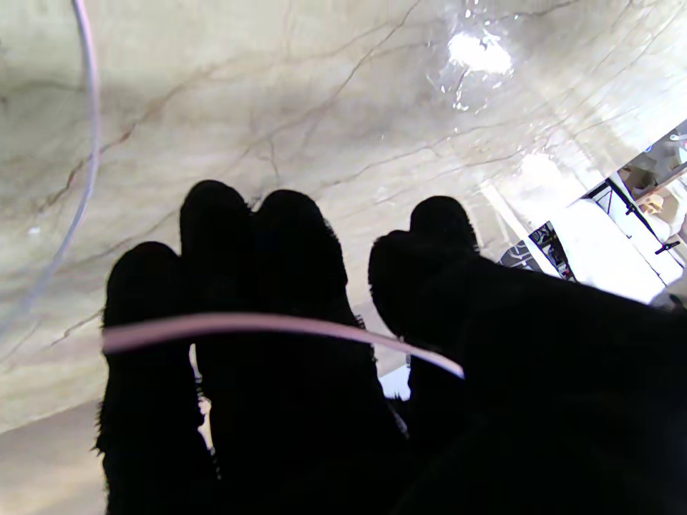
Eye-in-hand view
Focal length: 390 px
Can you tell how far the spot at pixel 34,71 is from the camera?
about 13.4 cm
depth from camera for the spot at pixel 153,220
about 23.0 cm
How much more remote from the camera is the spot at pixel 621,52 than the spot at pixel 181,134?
about 14.8 cm
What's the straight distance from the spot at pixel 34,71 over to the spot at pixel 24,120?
about 2.2 cm
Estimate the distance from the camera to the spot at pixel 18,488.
about 42.7 cm
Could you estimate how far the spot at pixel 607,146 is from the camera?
about 58.4 cm
